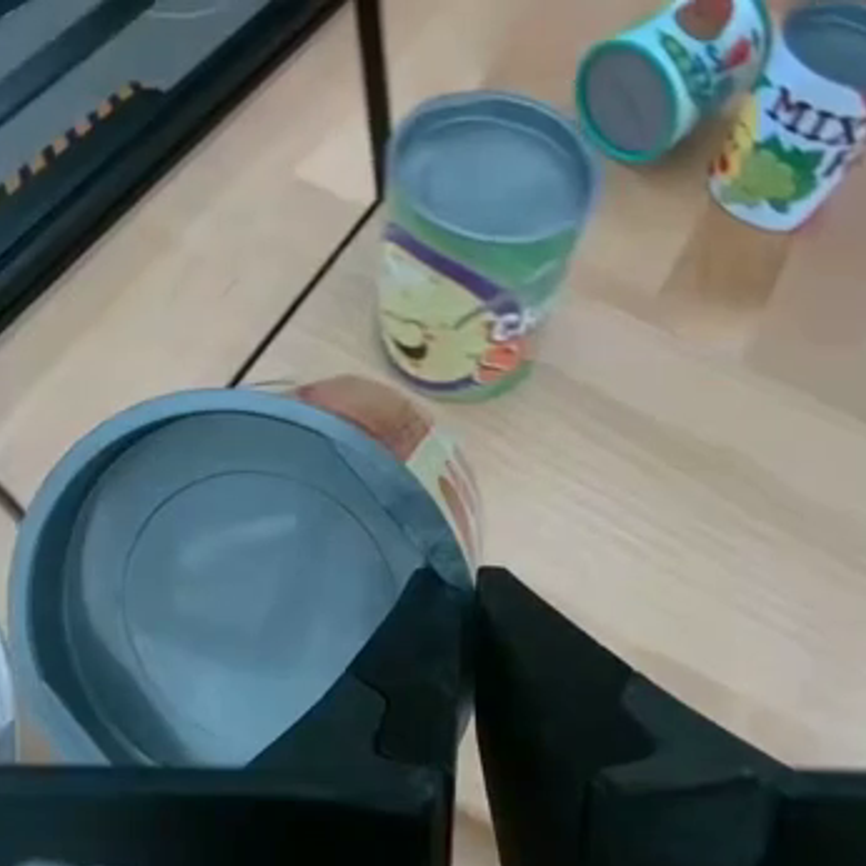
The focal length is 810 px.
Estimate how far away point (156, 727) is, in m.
0.122
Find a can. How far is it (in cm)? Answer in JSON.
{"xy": [844, 66], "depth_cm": 34.7}
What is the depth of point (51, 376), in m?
0.341
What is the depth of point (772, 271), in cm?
40.0
